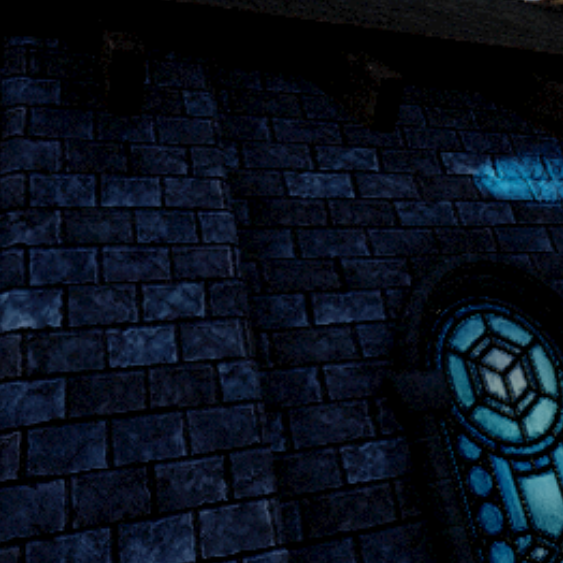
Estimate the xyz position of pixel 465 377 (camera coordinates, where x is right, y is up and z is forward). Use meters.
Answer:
(0.99, -0.49, 3.67)

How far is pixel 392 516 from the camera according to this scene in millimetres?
3212

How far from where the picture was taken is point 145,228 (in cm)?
320

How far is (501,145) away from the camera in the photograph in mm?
4532

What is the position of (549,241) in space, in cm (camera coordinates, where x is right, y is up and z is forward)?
(172, 26, 427)

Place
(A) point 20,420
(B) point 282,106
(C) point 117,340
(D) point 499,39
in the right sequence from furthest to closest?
(D) point 499,39 → (B) point 282,106 → (C) point 117,340 → (A) point 20,420

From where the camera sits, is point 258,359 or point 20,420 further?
point 258,359

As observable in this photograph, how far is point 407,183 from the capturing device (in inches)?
162

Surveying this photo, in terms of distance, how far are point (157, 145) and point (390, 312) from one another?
58.1 inches

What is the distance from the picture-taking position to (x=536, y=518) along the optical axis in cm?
345

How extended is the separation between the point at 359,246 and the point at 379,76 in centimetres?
95

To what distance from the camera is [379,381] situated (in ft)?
11.4

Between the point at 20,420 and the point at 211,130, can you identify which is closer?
the point at 20,420

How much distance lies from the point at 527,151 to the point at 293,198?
6.19 ft

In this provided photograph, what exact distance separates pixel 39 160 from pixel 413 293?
1961mm

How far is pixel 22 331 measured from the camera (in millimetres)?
2851

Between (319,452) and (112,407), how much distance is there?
956mm

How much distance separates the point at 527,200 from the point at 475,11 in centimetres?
263

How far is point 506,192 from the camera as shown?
4343 millimetres

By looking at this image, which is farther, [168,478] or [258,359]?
[258,359]

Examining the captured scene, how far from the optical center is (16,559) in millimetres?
2541

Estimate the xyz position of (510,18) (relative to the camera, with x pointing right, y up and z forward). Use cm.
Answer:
(220, 252, 612)

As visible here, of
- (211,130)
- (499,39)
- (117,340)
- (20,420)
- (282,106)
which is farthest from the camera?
(499,39)
